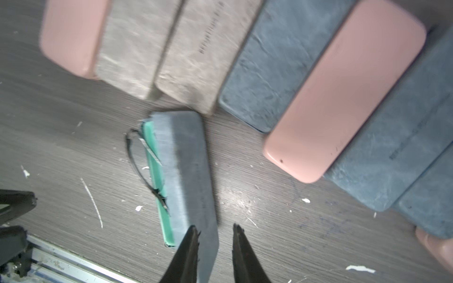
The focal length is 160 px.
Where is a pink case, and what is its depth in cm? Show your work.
Pixel: (376, 44)
Opposite edges: (313, 69), (373, 110)
Size in pixels = √((373 - 313)² + (110 - 69)²) = 73 px
Physical size ≈ 6.5 cm
Distance = focal length · physical size / size in pixels = 160 · 6.5 / 73 = 14.2 cm
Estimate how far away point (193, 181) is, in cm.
14.4
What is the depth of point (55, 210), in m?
0.26
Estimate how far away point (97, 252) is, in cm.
25.9
